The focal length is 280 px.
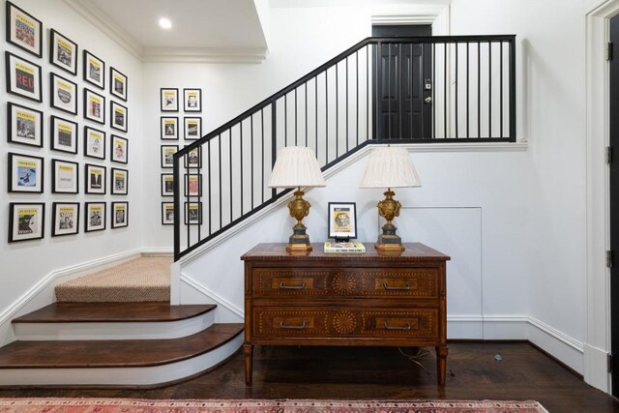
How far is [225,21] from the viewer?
2.81 meters

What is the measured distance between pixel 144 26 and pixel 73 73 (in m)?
0.91

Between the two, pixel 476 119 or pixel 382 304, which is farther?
pixel 476 119

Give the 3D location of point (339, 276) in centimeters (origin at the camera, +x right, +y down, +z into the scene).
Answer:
(19, 44, 176)

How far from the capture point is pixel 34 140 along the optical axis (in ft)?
7.04

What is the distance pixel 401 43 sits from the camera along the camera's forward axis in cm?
237

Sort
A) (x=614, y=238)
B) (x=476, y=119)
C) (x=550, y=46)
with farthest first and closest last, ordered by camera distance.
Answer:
(x=476, y=119) > (x=550, y=46) > (x=614, y=238)

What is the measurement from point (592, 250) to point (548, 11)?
1.77 metres

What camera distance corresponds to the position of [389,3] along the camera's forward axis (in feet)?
11.5

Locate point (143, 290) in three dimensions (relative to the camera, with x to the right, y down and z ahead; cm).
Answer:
(-142, 72, 238)

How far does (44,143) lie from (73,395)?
1883 millimetres

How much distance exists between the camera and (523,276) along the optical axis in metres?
2.29

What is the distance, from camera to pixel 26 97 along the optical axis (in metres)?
2.08

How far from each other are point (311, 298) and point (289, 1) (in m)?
3.54

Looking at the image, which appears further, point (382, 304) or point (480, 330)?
point (480, 330)

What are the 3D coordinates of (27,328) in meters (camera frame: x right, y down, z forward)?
(-2.04, 0.88, 2.00)

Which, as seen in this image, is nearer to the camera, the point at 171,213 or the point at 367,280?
the point at 367,280

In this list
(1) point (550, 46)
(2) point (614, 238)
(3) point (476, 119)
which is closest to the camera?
(2) point (614, 238)

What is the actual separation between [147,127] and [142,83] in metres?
0.54

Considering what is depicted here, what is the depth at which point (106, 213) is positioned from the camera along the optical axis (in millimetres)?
2934

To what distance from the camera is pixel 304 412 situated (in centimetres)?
155

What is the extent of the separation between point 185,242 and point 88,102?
1.70m

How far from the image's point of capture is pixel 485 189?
2289 millimetres
